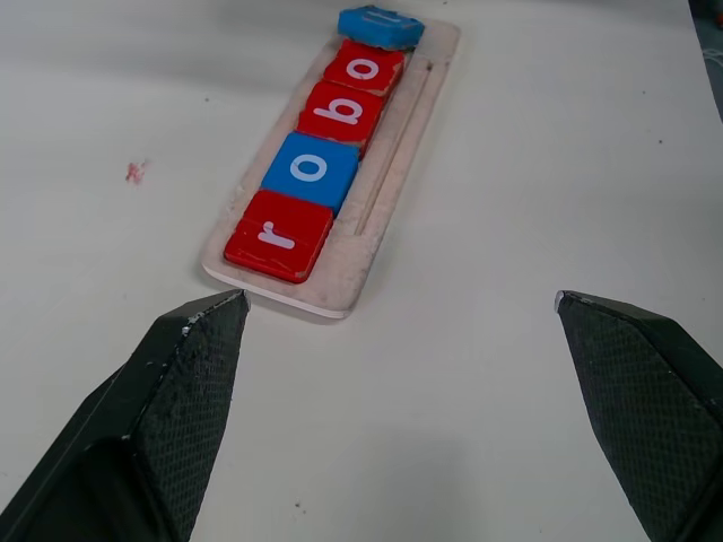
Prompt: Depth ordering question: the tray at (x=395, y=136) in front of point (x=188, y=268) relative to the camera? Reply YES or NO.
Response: NO

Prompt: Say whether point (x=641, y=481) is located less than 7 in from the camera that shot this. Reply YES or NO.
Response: YES

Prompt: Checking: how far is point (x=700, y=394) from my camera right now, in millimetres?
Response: Approx. 61 mm

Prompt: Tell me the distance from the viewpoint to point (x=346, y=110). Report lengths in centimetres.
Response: Approx. 18.5 cm

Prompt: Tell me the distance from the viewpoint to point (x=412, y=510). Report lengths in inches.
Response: Approx. 5.0 in

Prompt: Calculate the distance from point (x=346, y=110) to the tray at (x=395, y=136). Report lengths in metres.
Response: Approx. 0.023 m

